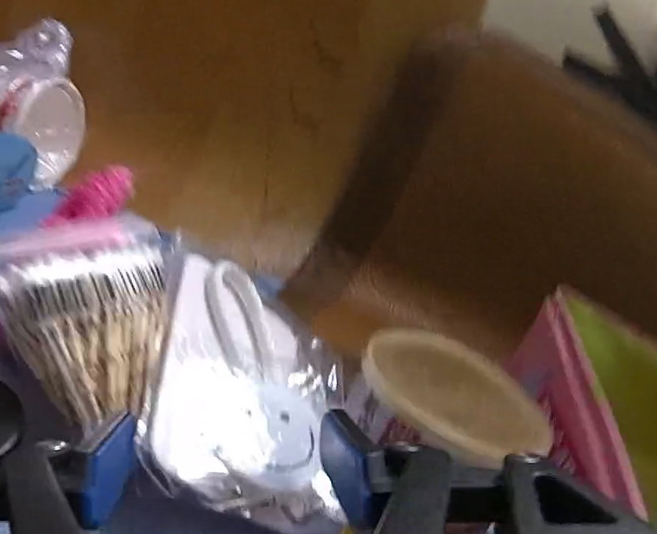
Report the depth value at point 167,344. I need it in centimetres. 17.6
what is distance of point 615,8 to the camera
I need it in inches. 15.1
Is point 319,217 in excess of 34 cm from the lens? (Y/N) Y.
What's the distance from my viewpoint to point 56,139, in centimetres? 38.4
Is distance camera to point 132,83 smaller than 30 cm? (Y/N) N.
